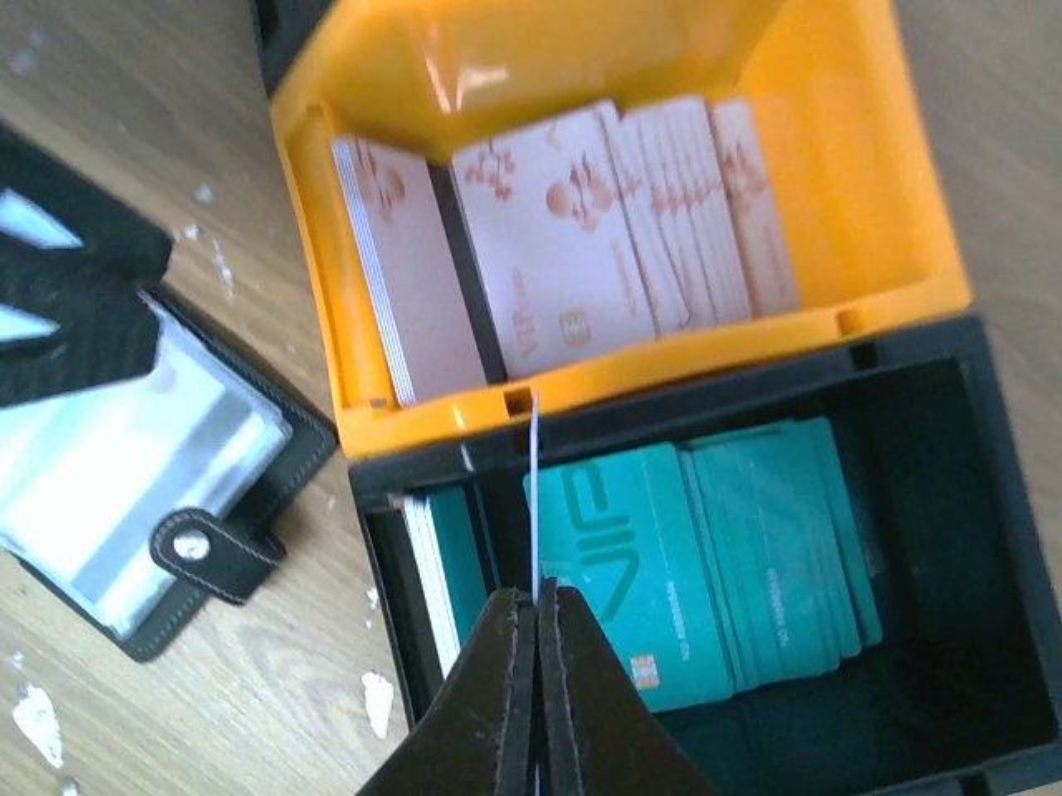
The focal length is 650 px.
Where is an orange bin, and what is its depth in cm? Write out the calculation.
Position in the image: (422, 75)
Opposite edges: (303, 239), (916, 107)
Apparent size = √((916 − 303)² + (239 − 107)²) = 627 px
Real size ≈ 18.0 cm
Depth = focal length × real size ÷ apparent size = 650 × 18.0 ÷ 627 = 18.7 cm
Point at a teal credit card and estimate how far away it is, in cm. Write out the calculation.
Position in the image: (618, 534)
Opposite edges: (597, 458), (658, 710)
Apparent size = √((658 − 597)² + (710 − 458)²) = 259 px
Real size ≈ 8.8 cm
Depth = focal length × real size ÷ apparent size = 650 × 8.8 ÷ 259 = 22.1 cm
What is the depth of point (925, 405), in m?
0.19
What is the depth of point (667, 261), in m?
0.23
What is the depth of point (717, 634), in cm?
22.0
